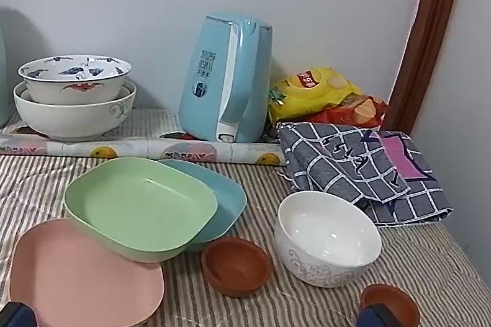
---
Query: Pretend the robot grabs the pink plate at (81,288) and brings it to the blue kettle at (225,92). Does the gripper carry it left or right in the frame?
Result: right
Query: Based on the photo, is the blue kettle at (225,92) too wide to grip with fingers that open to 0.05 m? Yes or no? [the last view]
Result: Yes.
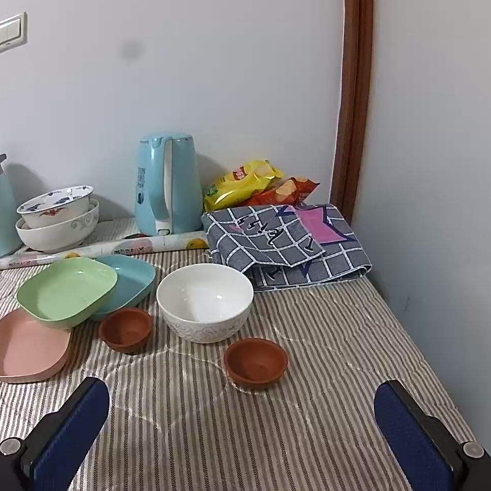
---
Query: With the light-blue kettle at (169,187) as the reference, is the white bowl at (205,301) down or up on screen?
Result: down
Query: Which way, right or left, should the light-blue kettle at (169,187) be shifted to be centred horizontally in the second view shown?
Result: right
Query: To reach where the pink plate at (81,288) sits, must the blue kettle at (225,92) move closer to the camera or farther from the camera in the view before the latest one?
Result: closer
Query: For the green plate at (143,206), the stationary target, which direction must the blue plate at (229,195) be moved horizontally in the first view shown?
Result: left
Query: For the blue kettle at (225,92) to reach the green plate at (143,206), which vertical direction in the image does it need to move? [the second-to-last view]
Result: down
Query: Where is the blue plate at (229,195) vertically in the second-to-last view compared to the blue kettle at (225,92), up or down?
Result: down
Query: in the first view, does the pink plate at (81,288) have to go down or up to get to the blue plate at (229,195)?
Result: up
